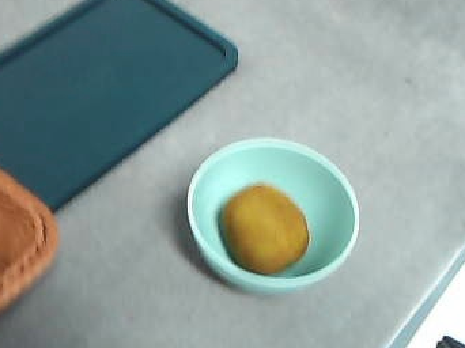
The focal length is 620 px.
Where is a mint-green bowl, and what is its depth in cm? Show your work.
Pixel: (287, 166)
Edges: (188, 216), (358, 216)
Span in the image = 358 - 188 = 170 px
Physical span ≈ 12.0 cm
Depth = focal length · physical span / span in the image = 620 · 12.0 / 170 = 43.8 cm
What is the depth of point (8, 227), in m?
0.42
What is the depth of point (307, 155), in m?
0.46
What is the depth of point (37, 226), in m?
0.40
